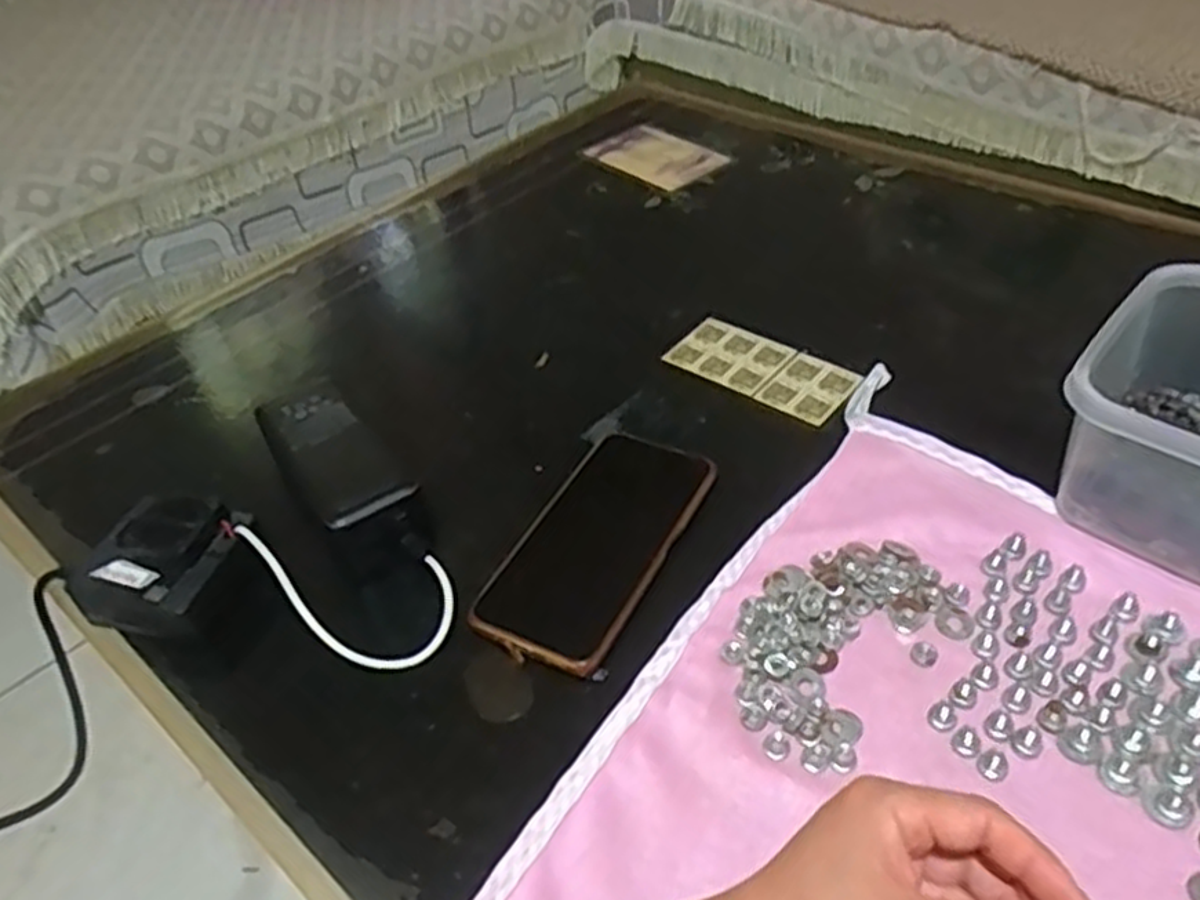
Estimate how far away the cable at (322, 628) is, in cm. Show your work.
Endpoints: (228, 533), (446, 568)
True size: about 11.8 cm
Size in the image = sqrt((446 - 228)^2 + (568 - 533)^2) = 221 px
Focal length: about 890 px
Distance = focal length * true size / size in the image = 890 * 11.8 / 221 = 47.5 cm
